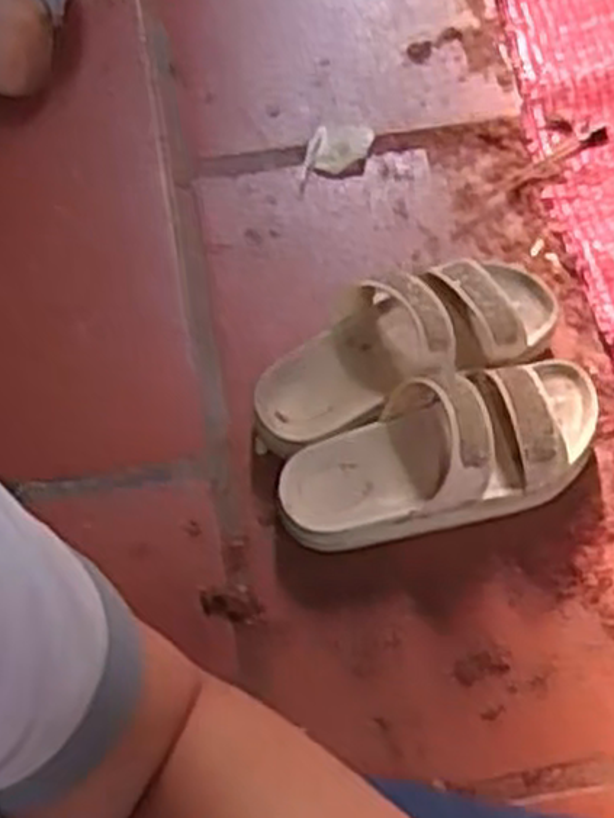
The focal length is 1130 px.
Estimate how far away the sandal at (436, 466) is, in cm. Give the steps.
Edges: (276, 488), (598, 417)
Actual span ~ 22.4 cm
Span in the image = sqrt((598 - 276)**2 + (488 - 417)**2) = 330 px
Distance from the camera = focal length * actual span / span in the image = 1130 * 22.4 / 330 = 76.7 cm
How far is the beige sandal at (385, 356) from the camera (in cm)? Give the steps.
Edges: (253, 408), (551, 290)
Actual span ~ 22.7 cm
Span in the image = sqrt((551 - 253)**2 + (408 - 290)**2) = 321 px
Distance from the camera = focal length * actual span / span in the image = 1130 * 22.7 / 321 = 79.9 cm
